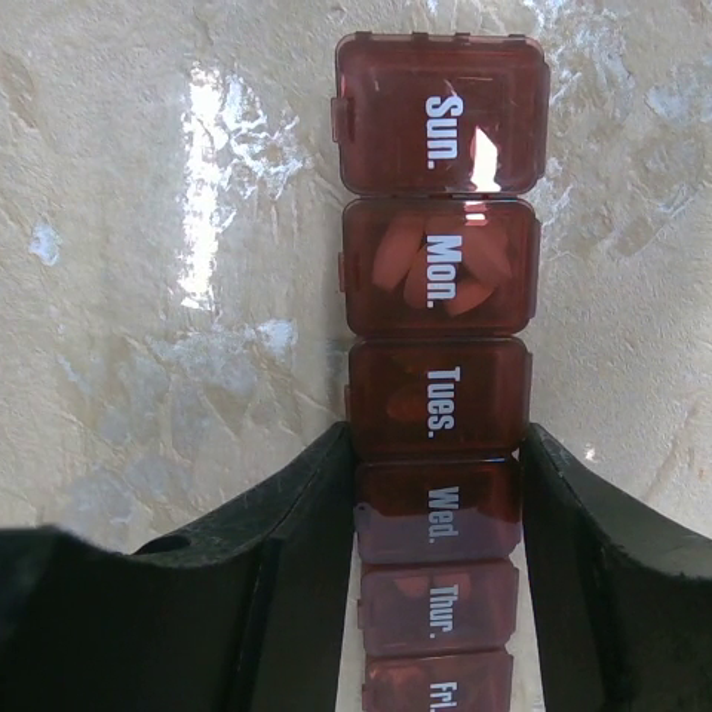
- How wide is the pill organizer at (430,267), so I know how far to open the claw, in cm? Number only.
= 2.7
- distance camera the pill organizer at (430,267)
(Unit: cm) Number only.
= 11.7
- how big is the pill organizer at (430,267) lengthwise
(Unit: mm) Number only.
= 40
